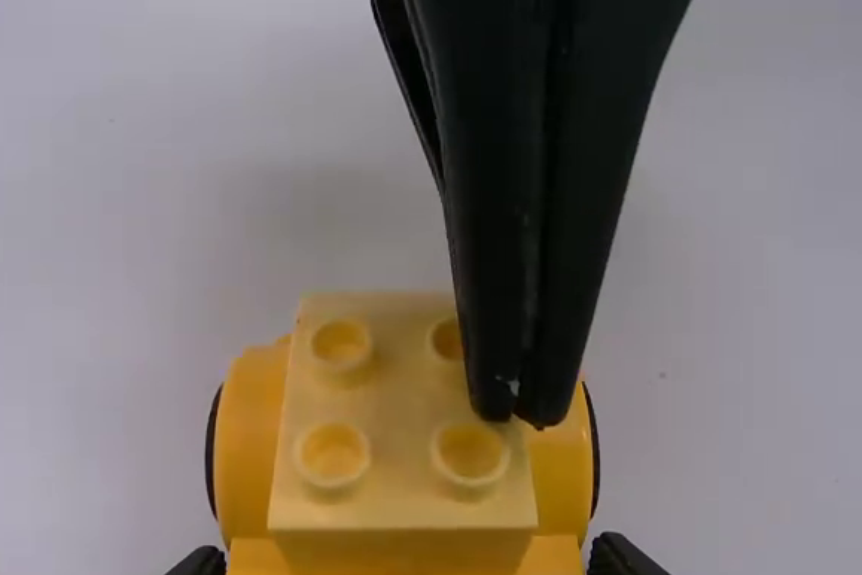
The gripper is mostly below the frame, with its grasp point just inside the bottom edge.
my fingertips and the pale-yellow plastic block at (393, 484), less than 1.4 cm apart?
No

